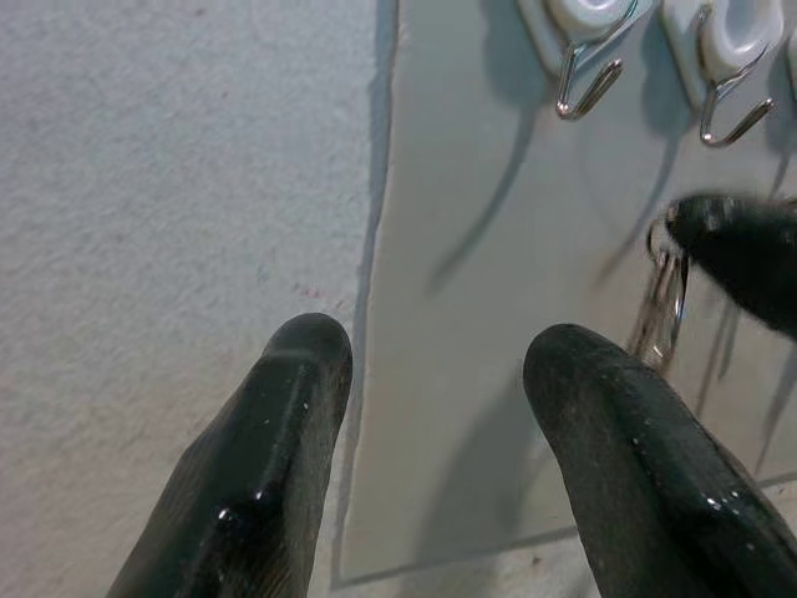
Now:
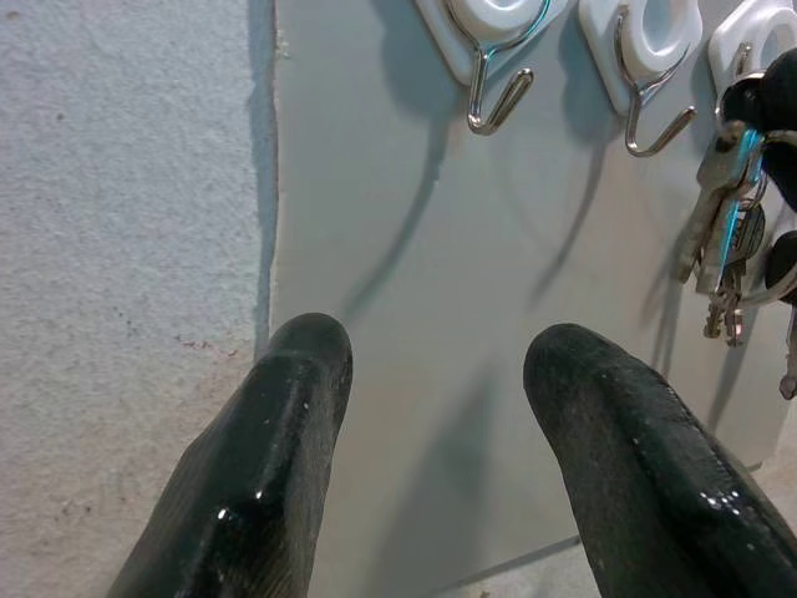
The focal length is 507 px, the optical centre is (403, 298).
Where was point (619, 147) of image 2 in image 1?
[693, 138]
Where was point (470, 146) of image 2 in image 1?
[555, 131]
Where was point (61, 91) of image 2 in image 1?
[227, 72]
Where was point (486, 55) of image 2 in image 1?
[576, 49]
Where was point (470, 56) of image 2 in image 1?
[561, 50]
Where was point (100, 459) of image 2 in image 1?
[226, 385]
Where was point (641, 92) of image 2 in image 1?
[719, 87]
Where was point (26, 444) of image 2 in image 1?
[174, 365]
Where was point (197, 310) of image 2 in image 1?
[313, 264]
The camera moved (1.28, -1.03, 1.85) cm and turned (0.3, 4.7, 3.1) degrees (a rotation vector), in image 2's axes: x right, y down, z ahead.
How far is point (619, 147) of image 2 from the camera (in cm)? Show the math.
In image 1: (693, 138)
Lens distortion: small
Without the rotation = (693, 138) rotated by (-0.3, -4.7, -3.1) degrees = (631, 134)
Disparity in y = 134 - 147 = -13 px
Pixels from centre = 134 - 298 = -164 px
Depth = (focal length * move down - pixels from centre * move ahead) / disparity = (507 * (-1.03) - (-164) * 1.85) / (-13) = (-522.21 - (-303.4)) / (-13) = -218.81 / (-13) = 16.8 cm
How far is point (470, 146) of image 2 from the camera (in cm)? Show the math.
In image 1: (555, 131)
Lens distortion: small
Without the rotation = (555, 131) rotated by (-0.3, -4.7, -3.1) degrees = (502, 131)
Disparity in x = 502 - 470 = 32 px
Pixels from centre = 502 - 403 = 99 px
Depth = (focal length * move right - pixels from centre * move ahead) / disparity = (507 * 1.28 - 99 * 1.85) / 32 = (648.96 - 183.15) / 32 = 465.81 / 32 = 14.6 cm
